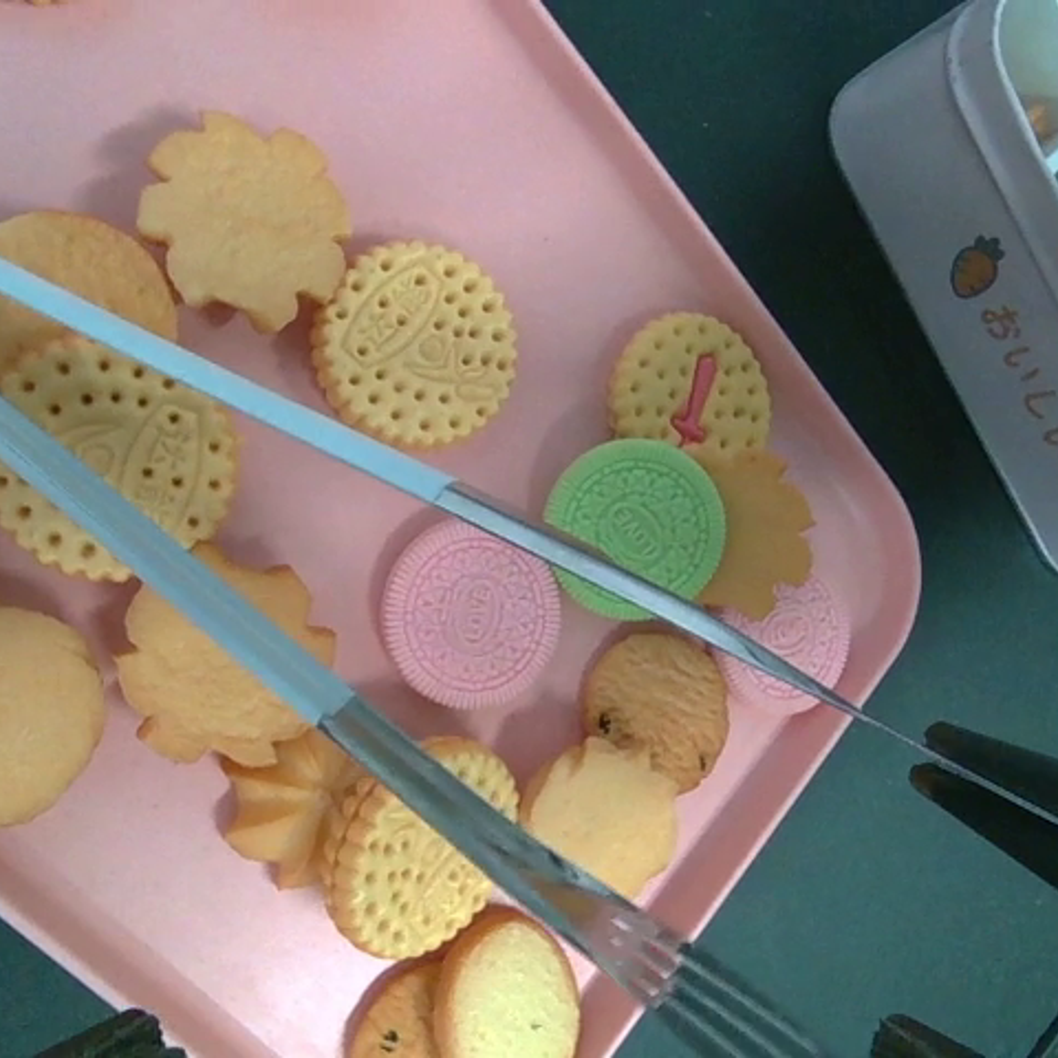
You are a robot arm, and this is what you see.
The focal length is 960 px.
Scanning this photo from top to bottom, which do you reach first, the orange cookie at pixel (245, 219) or the pale pink cookie at pixel (472, 596)?
the orange cookie
A tight bounding box around the orange cookie at pixel (245, 219) must grow to also include the pale pink cookie at pixel (472, 596). Which side edge has to be pushed outward, the left or right one?
right
Which way, right or left in the camera's view, would the pale pink cookie at pixel (472, 596) move if kicked on the side turned toward the orange cookie at pixel (245, 219)?
right
